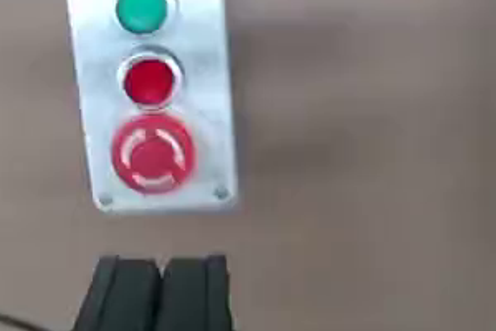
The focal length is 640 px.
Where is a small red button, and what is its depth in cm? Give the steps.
Position in the image: (151, 83)
Edge pixels: (124, 74), (174, 87)
Size in the image = √((174 - 124)² + (87 - 74)²) = 52 px
Actual size ≈ 2.3 cm
Distance from the camera = focal length · actual size / size in the image = 640 · 2.3 / 52 = 28.3 cm
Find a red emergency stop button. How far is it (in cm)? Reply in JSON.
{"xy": [154, 154], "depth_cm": 29.0}
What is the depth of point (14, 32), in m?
0.37
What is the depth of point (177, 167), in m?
0.29
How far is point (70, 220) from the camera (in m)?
0.40
